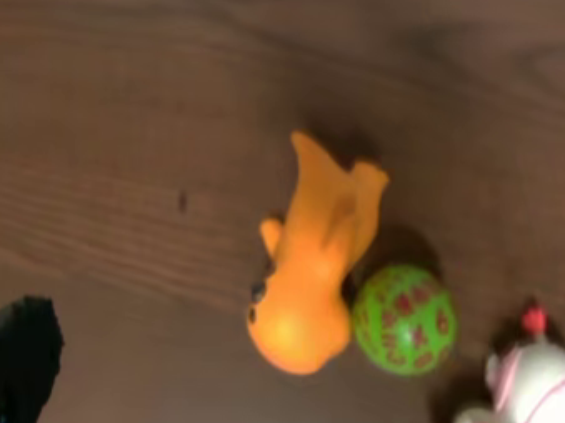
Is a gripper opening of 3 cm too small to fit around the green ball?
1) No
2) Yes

2)

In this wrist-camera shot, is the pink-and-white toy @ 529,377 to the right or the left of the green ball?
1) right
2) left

1)

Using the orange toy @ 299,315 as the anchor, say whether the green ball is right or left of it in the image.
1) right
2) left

1)

